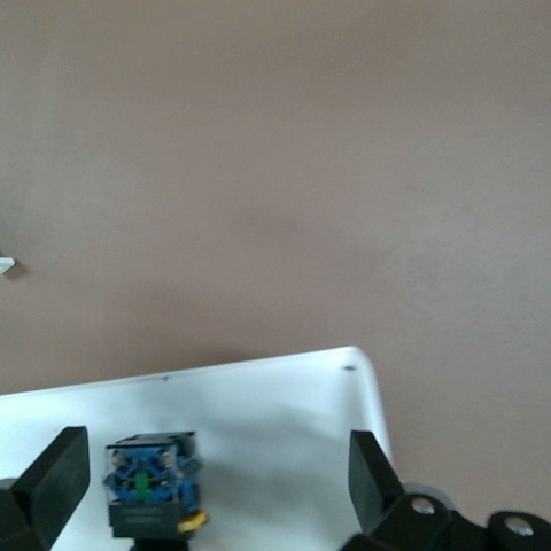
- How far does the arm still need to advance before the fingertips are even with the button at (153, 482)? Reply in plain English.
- The button at (153, 482): 2.5 cm.
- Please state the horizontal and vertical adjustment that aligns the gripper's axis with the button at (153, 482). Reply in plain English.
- Move 3.2 cm left and 3.2 cm down.
